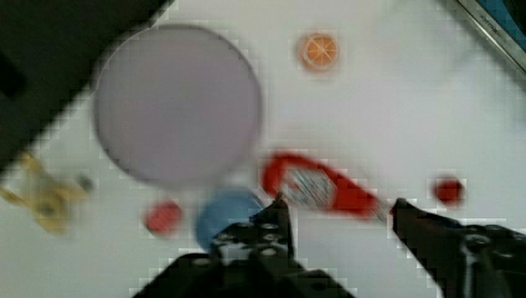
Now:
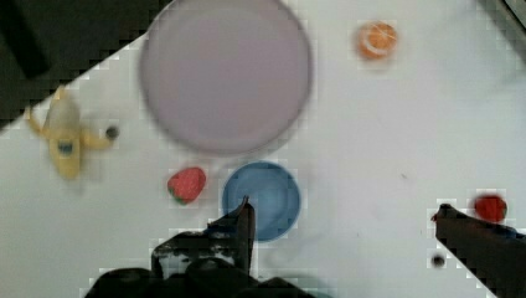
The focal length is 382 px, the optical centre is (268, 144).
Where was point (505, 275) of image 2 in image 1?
on the gripper
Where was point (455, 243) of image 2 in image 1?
on the gripper
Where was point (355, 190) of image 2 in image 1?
[383, 138]
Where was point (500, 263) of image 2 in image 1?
on the gripper
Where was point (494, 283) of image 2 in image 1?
on the gripper
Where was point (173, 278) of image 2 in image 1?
on the gripper
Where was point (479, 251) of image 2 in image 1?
on the gripper
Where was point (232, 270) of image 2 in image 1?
on the gripper
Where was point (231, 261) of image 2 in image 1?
on the gripper
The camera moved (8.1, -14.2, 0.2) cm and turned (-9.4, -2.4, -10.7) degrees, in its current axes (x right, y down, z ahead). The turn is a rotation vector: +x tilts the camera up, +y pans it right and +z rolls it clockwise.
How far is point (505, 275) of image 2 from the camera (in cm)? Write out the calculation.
Match in image 1: it moves with the camera, so can't triangulate
Estimated depth ≈ 12.2 cm
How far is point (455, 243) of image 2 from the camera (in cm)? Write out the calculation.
Match in image 1: it moves with the camera, so can't triangulate
Estimated depth ≈ 15.5 cm
